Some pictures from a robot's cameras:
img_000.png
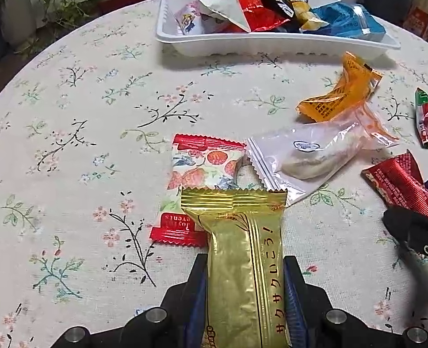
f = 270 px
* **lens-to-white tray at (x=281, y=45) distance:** 27.1 centimeters
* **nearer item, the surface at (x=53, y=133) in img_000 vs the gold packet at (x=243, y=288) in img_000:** The gold packet at (x=243, y=288) in img_000
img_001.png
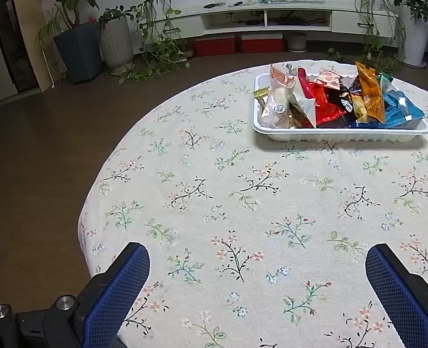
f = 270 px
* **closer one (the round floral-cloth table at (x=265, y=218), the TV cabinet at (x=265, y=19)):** The round floral-cloth table
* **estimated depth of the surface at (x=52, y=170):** 147.4 centimeters
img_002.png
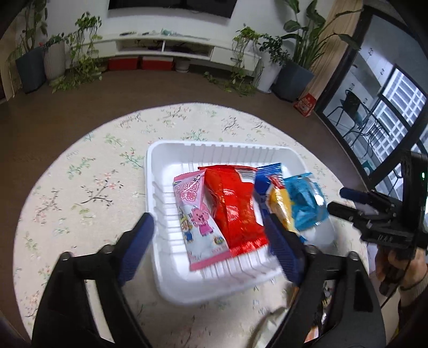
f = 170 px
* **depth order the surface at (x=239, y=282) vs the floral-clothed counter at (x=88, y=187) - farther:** The floral-clothed counter at (x=88, y=187)
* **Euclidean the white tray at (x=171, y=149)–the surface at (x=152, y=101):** 125.4 centimeters
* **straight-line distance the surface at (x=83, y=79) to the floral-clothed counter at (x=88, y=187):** 193.8 centimeters
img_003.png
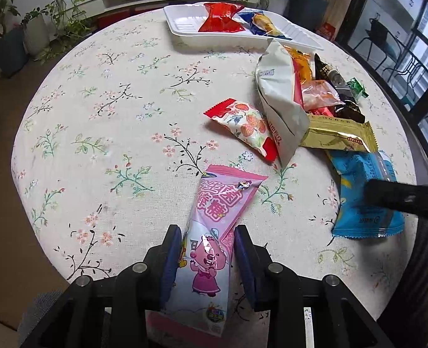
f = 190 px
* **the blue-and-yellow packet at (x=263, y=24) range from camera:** 28.7 centimeters
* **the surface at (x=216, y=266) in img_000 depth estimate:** 11.5 centimeters
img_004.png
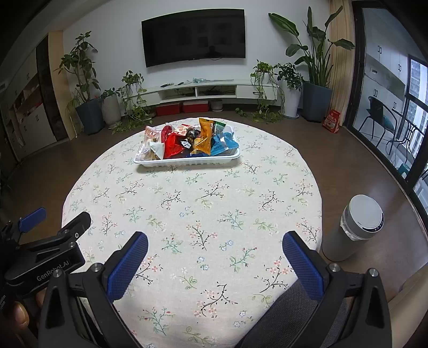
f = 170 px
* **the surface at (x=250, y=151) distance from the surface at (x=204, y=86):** 190.2 centimeters
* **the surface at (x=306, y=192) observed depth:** 31.6 centimeters
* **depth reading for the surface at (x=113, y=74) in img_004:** 158.7 centimeters
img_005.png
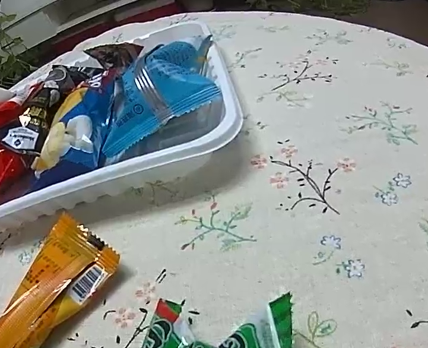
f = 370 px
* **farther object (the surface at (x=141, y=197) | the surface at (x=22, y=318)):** The surface at (x=141, y=197)
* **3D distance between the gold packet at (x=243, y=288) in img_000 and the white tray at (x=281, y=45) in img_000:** 25.7 centimeters
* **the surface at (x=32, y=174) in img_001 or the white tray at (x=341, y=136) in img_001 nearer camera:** The white tray at (x=341, y=136) in img_001
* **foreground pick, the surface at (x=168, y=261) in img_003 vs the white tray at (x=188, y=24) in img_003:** The surface at (x=168, y=261) in img_003
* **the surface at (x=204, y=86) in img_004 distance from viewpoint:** 188.7 centimeters
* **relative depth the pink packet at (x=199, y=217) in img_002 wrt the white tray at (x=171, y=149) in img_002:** -6.6 centimeters
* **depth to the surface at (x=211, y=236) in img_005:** 16.4 centimeters
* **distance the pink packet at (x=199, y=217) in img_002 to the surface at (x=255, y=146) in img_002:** 17.8 centimeters
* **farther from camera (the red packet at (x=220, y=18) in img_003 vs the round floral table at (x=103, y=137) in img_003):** The red packet
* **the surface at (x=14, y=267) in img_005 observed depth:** 18.5 centimeters
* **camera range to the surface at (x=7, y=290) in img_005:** 17.3 centimeters
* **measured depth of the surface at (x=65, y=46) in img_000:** 35.4 centimeters
